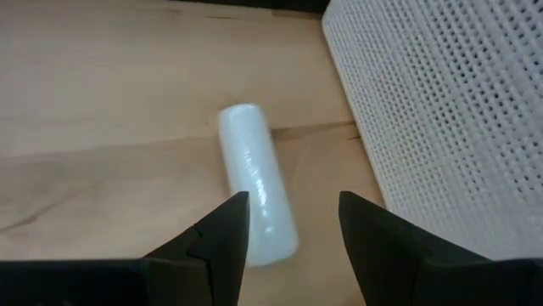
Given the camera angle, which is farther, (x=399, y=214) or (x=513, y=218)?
(x=399, y=214)

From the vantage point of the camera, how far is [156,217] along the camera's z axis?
0.429 feet

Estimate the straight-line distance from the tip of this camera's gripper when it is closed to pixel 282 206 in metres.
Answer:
0.03

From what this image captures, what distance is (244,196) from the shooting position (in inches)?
3.93

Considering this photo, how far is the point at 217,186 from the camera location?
146 mm

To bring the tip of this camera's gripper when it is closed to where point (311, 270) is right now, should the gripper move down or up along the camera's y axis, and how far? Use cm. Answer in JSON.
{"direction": "down", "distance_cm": 4.6}

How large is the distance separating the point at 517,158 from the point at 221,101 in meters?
0.14

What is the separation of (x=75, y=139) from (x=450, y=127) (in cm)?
17.1

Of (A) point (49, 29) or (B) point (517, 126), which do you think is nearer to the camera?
(B) point (517, 126)

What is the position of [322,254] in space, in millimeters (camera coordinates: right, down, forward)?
(29, 58, 161)

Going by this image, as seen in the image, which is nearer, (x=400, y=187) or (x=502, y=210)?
(x=502, y=210)

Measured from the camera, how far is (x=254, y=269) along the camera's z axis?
0.14 metres

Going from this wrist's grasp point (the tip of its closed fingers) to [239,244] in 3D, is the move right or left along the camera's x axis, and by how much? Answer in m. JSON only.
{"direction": "left", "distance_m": 0.020}

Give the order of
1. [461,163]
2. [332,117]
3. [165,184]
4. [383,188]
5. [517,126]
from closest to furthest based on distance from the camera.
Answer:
[517,126], [461,163], [165,184], [383,188], [332,117]

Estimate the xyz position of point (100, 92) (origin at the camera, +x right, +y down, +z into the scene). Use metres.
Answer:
(-0.089, -0.033, 0.140)

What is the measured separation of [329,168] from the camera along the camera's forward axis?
0.18m

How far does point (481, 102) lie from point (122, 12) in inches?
7.43

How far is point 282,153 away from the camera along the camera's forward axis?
6.79 inches

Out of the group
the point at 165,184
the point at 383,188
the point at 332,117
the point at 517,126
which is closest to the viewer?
the point at 517,126

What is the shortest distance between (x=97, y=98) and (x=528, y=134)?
184 millimetres

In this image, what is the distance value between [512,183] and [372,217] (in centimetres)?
6.4

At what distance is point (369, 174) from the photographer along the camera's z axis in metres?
0.19

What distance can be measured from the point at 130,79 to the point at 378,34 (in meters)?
0.14

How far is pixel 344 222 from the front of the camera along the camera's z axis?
0.325ft

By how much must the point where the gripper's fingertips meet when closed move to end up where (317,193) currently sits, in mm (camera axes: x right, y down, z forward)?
(18, 5, 64)

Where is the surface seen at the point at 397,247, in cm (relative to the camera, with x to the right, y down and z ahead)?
(3.0, 2.2, 6.6)

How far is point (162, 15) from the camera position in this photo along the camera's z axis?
0.17 m
